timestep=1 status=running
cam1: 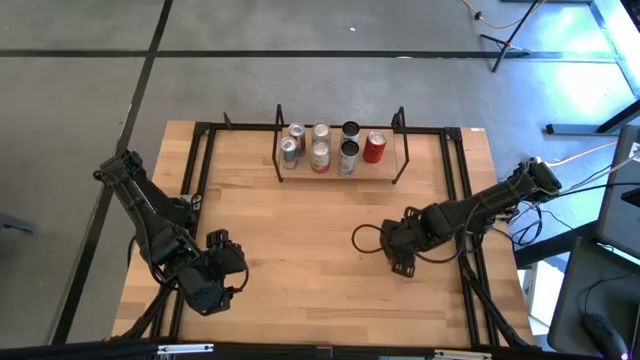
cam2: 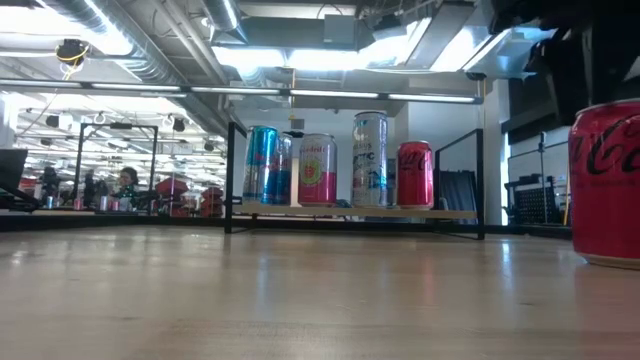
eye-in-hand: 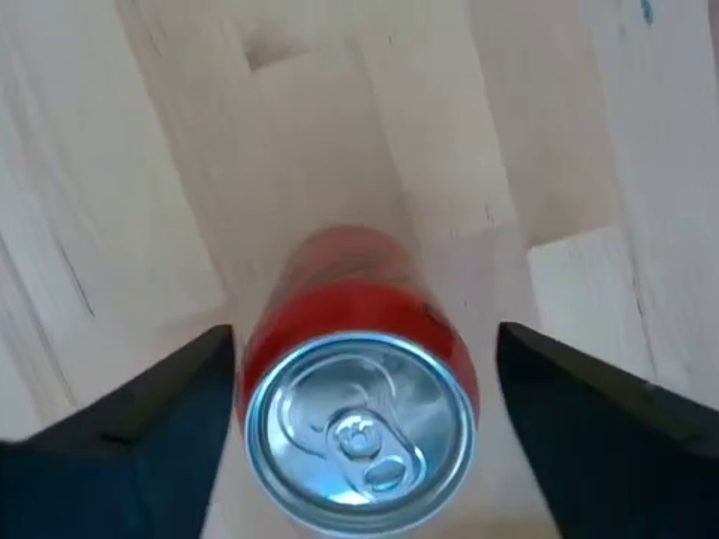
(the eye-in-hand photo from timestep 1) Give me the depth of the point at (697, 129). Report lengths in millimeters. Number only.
227
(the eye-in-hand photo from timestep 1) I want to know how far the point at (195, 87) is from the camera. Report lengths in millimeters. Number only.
211
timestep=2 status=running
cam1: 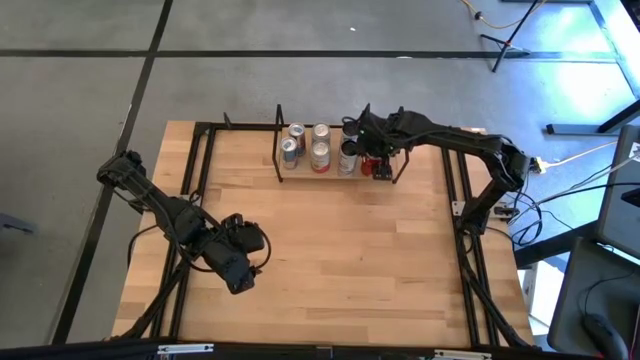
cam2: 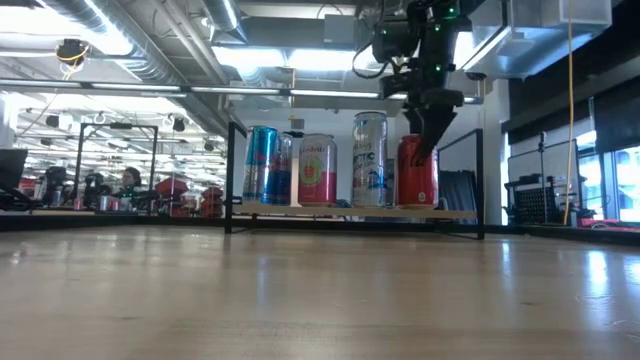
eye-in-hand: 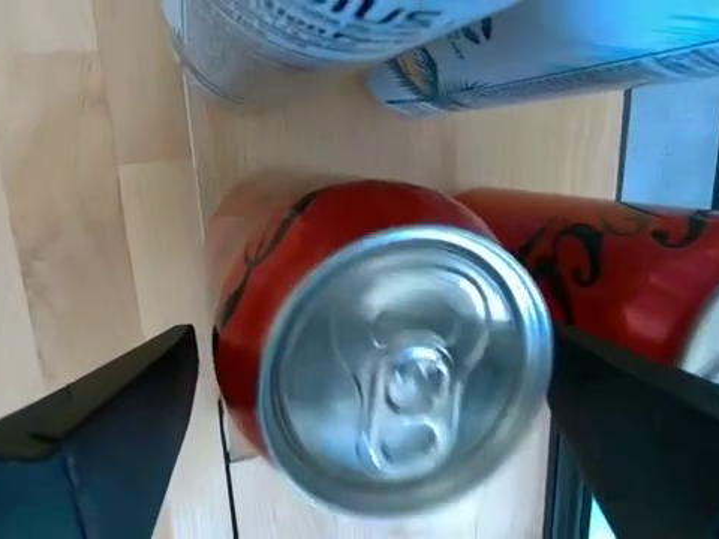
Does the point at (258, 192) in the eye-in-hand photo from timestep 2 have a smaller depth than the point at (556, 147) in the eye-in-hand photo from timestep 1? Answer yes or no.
Yes.
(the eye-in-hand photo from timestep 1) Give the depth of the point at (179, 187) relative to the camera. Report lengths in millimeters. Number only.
220
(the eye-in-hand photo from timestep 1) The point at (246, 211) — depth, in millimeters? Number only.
224
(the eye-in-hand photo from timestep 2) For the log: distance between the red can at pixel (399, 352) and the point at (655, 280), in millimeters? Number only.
63
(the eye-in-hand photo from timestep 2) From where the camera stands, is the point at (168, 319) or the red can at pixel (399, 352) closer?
red can at pixel (399, 352)
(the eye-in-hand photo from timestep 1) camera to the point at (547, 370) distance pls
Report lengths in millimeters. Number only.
89
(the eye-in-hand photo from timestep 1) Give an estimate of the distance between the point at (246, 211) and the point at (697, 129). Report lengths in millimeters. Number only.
204
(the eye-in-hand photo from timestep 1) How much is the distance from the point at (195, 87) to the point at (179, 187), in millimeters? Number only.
46
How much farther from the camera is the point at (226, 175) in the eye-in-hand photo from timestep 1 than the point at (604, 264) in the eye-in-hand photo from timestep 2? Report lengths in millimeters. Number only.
95
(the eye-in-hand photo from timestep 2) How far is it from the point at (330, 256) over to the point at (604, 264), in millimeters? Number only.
78
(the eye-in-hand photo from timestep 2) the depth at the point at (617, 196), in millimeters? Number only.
252
